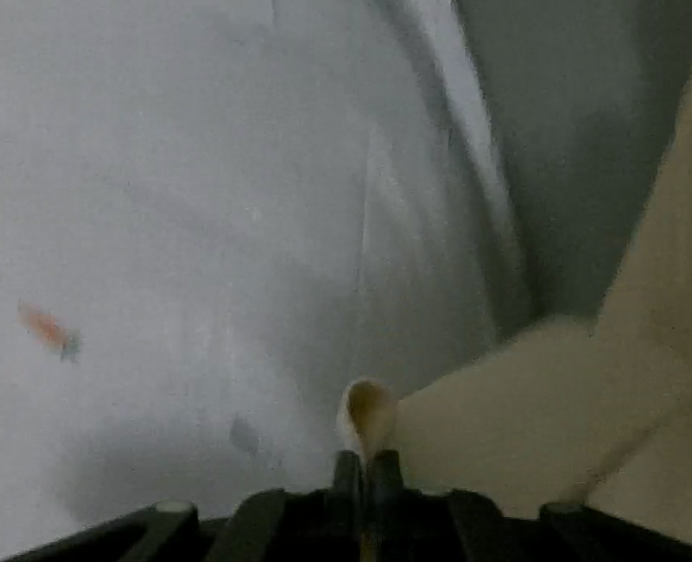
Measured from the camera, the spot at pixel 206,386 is 50.1 cm away.
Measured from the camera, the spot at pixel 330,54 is 44.4 cm away.
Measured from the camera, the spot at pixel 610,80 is 23.9 cm away.
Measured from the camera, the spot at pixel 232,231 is 45.8 cm away.
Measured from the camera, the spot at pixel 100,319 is 48.8 cm away.
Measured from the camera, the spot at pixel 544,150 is 37.0 cm away.
